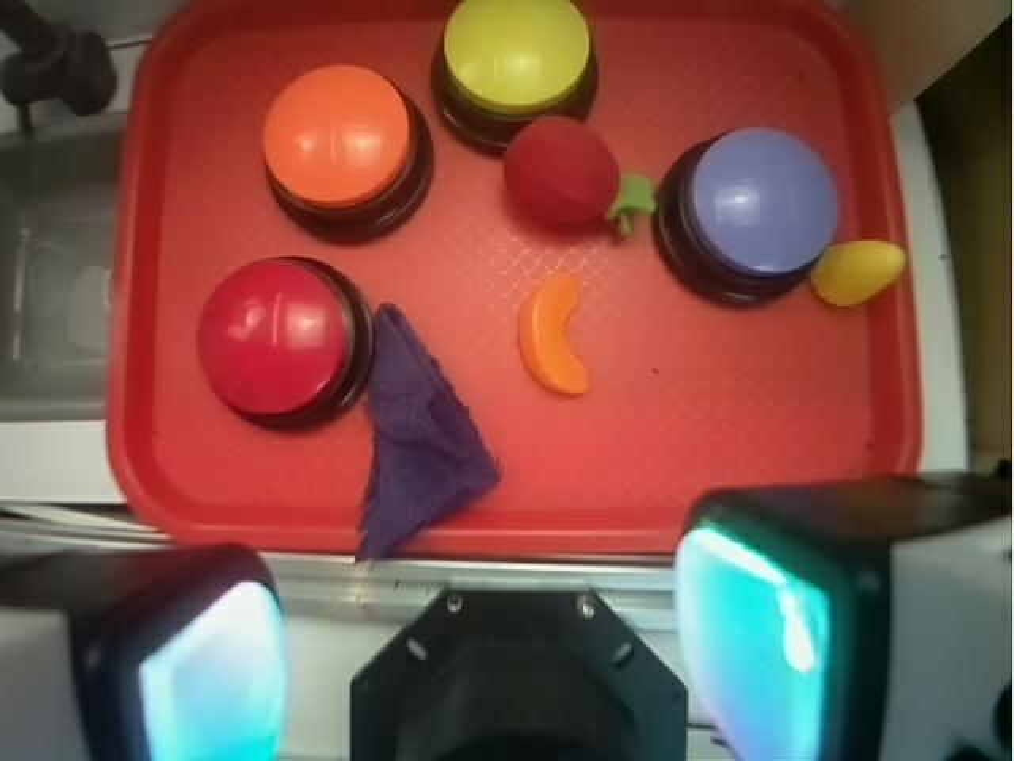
Question: Which side of centre would the orange button at (336, 127) appear on in a copy of this photo wrongly mirrored left-to-right twice, left or right?
Answer: left

Question: If a laser pointer's dot moved from the yellow button at (515, 54) to the purple button at (762, 189) on a screen displaying this picture, would it travel left or right?
Answer: right

Question: Suppose another picture is butted against this photo's left edge. Is the orange button at (336, 127) nearer that shared border than the opposite edge?
Answer: yes

